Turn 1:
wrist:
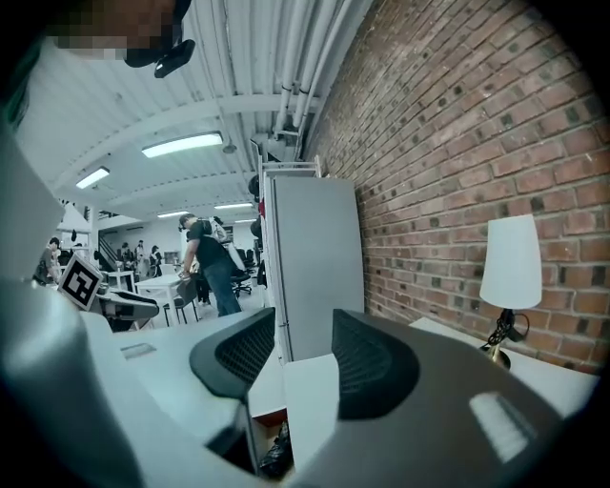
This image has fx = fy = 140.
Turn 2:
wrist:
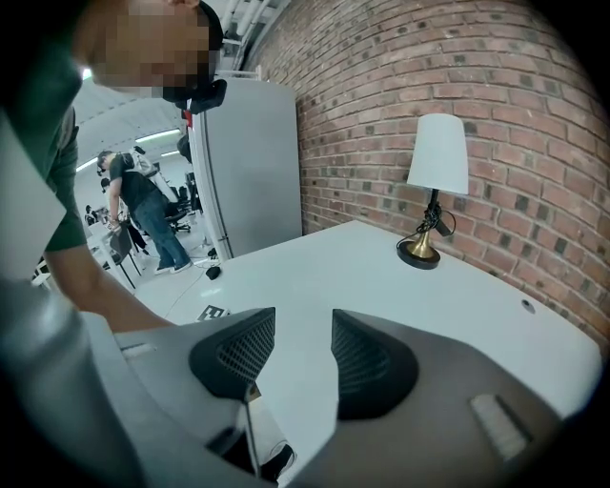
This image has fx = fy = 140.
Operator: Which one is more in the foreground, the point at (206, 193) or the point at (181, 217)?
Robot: point at (206, 193)
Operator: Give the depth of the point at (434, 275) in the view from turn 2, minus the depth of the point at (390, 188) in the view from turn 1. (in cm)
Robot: -35.2
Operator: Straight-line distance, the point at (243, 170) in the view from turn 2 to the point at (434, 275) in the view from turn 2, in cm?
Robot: 83.1
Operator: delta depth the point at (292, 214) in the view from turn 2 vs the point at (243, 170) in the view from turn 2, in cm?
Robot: 24.5
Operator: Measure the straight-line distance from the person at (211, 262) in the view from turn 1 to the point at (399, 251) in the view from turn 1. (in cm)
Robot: 175.9
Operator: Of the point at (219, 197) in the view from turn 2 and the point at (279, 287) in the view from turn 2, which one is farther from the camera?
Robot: point at (219, 197) in the view from turn 2
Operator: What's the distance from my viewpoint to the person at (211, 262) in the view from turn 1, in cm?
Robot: 150.1
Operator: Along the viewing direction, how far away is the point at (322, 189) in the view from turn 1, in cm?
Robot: 79.9
